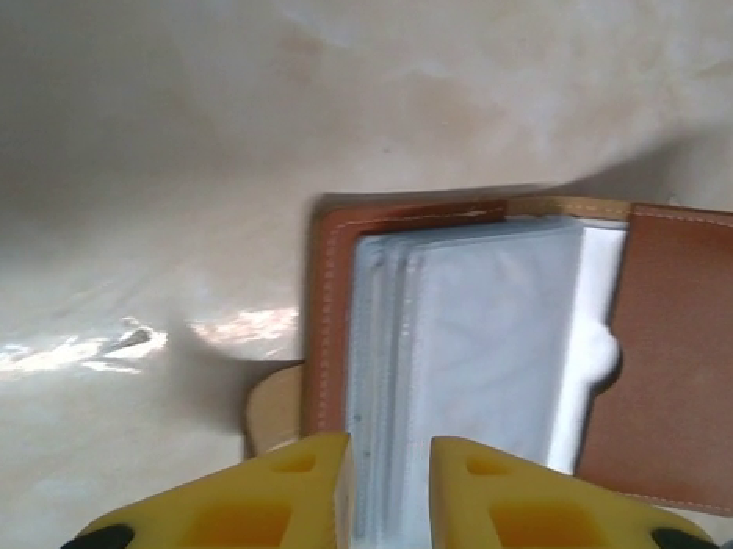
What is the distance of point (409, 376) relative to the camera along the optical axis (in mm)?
166

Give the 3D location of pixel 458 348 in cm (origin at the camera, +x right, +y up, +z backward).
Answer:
(2.5, -2.0, -17.0)

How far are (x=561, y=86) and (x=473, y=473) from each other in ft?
0.41

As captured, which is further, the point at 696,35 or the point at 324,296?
the point at 696,35

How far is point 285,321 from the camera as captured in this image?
154mm

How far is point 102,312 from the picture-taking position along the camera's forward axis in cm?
13.2

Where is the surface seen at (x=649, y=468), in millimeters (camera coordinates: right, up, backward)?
(96, -66, -208)

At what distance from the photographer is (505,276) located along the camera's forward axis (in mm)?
167

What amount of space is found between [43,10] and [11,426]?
0.08 m

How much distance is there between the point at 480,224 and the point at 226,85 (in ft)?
0.25

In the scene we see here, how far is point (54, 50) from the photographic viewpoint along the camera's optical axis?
11.1cm

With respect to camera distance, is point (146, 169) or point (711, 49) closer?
point (146, 169)

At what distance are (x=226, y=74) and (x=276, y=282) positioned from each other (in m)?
0.05

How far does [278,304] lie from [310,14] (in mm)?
67

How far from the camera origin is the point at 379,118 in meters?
0.15

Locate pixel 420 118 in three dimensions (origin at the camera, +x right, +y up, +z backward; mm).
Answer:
(14, 39, -152)

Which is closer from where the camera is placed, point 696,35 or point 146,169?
point 146,169

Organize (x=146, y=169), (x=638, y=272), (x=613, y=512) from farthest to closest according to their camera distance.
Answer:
(x=638, y=272)
(x=146, y=169)
(x=613, y=512)

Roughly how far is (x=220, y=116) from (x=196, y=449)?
8.1 centimetres

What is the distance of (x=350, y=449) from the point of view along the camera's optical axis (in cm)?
8.8

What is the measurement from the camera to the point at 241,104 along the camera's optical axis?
13.1 cm

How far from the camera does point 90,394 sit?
0.451 ft

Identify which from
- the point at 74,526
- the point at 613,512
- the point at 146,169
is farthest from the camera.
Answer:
the point at 74,526
